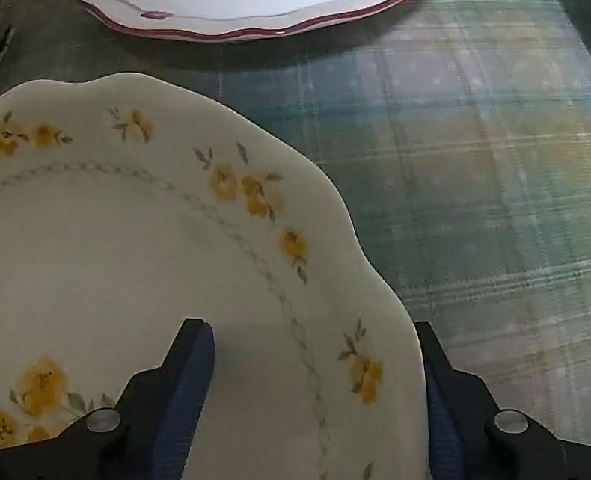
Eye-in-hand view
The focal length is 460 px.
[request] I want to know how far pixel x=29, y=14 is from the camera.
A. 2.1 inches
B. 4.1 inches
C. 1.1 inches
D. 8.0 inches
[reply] D.
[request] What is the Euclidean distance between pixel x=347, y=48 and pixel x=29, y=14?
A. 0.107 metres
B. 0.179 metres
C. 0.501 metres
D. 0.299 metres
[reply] B.
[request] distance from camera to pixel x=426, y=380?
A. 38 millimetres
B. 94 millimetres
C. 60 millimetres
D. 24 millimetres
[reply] B.
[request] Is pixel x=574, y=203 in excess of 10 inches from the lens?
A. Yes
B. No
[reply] B.
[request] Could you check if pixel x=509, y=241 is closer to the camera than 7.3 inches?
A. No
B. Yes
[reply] B.
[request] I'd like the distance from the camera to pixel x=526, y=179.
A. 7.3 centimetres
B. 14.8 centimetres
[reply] B.
